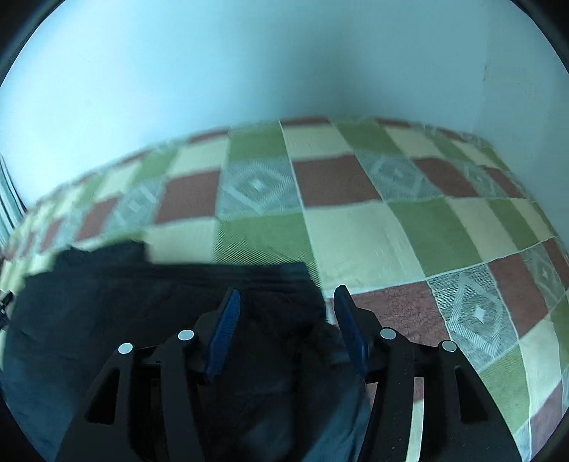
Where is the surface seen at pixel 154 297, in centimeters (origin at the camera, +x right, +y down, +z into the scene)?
(-12.1, 5.5, 16.7)

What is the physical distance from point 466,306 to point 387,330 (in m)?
0.149

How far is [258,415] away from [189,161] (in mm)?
354

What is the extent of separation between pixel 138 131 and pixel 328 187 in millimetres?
462

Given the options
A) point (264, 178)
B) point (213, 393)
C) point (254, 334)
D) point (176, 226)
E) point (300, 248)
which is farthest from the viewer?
point (264, 178)

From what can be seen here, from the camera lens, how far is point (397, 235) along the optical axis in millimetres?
204

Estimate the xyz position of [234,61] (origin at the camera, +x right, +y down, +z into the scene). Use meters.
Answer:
(-0.104, -0.350, 0.315)

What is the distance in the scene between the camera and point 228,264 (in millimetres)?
194

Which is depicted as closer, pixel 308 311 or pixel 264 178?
pixel 308 311

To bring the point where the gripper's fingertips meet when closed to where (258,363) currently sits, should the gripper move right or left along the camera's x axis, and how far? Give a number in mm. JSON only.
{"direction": "left", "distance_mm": 21}

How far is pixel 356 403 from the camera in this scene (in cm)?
10.8

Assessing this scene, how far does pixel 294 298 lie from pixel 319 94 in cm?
41.0

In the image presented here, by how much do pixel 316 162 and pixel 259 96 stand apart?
0.225m

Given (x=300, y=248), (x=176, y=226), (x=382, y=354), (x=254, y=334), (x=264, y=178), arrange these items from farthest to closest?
(x=264, y=178), (x=176, y=226), (x=300, y=248), (x=254, y=334), (x=382, y=354)

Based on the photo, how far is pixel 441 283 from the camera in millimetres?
164

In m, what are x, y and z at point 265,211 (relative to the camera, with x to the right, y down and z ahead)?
(-0.024, -0.029, 0.237)

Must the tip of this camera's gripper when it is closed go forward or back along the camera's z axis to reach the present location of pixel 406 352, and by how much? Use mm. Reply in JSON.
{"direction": "back", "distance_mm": 68}

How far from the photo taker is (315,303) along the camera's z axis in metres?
0.166

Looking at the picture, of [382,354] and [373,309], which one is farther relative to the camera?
[373,309]

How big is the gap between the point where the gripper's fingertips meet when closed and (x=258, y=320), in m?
0.045

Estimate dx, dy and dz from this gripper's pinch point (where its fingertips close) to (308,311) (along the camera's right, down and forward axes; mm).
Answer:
(15, 20, 32)

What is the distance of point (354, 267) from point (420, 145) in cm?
30.8

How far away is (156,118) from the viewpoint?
1.215 ft

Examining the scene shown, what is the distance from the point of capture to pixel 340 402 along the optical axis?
108mm

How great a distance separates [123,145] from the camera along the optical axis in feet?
1.287

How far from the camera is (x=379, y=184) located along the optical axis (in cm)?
25.5
